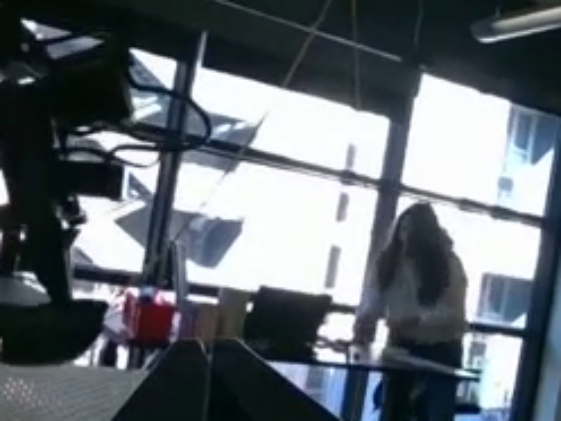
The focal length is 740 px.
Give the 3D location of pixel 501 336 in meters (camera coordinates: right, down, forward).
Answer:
(1.337, 0.789, 4.867)

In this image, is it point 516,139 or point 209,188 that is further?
point 516,139

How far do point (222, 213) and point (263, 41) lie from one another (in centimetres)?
90.5

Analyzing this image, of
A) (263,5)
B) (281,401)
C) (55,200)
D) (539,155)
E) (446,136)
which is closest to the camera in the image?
(281,401)

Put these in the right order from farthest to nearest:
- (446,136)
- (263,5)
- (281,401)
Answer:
(446,136)
(263,5)
(281,401)

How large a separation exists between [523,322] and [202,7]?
9.306 feet

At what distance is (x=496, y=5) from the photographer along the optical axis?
14.839 ft

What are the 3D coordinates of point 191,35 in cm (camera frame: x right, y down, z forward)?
(-46.2, -88.4, 374.0)

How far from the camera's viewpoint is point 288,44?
3.918 meters

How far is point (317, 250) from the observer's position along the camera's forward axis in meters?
4.207

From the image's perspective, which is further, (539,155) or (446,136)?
(539,155)

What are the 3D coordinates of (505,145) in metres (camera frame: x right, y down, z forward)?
(1.318, -0.381, 4.773)

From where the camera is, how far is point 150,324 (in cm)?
247.0

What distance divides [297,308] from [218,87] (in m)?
1.429

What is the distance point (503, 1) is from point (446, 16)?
39.2cm

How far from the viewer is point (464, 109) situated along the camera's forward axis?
15.101ft

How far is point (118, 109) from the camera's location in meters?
0.626

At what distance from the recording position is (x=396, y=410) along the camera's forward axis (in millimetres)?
3574

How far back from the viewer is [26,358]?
64.6 centimetres

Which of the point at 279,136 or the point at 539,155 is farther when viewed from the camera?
the point at 539,155

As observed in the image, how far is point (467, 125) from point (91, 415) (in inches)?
169.29

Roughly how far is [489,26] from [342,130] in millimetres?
927

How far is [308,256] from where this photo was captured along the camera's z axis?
4.175 metres
